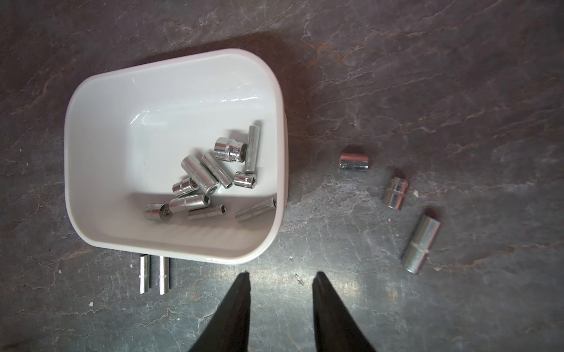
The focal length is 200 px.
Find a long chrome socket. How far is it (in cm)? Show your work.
Pixel: (208, 184)
Edges: (185, 157), (214, 191)
Size in the image = sqrt((214 - 185)^2 + (191 - 157)^2) = 45 px
True size ≈ 5.0 cm
Distance from the camera = focal length * true size / size in the image = 200 * 5.0 / 45 = 22.2 cm
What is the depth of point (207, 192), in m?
0.218
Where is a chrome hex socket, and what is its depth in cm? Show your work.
Pixel: (230, 150)
Edges: (214, 147), (246, 152)
Size in the image = sqrt((246 - 214)^2 + (152 - 147)^2) = 32 px
True size ≈ 3.4 cm
Distance from the camera = focal length * true size / size in the image = 200 * 3.4 / 32 = 21.2 cm
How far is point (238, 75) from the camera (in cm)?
17.9
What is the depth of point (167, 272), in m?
0.253
